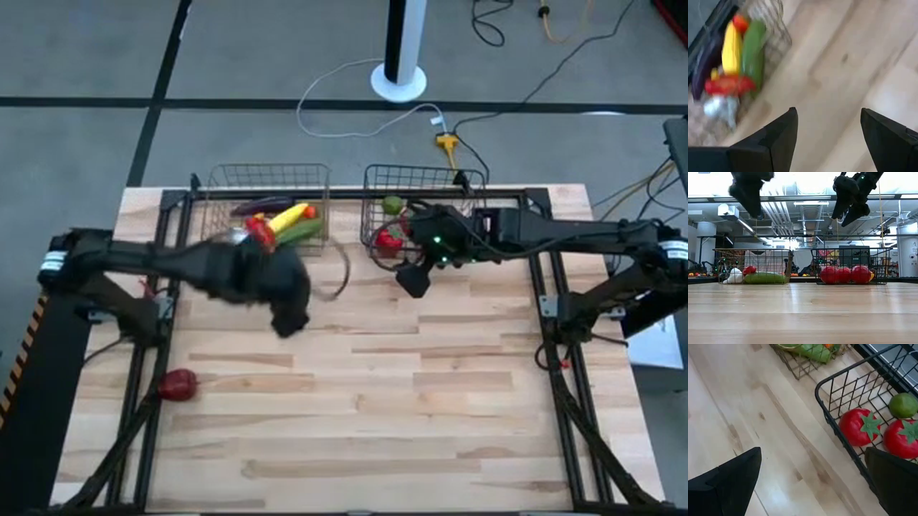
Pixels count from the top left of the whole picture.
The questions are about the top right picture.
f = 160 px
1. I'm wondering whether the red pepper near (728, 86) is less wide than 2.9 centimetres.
No.
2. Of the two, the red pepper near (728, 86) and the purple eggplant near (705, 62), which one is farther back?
The purple eggplant.
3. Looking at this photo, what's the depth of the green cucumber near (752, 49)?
Approximately 29.7 centimetres.
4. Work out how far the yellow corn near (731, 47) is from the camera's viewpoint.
Approximately 30.9 centimetres.
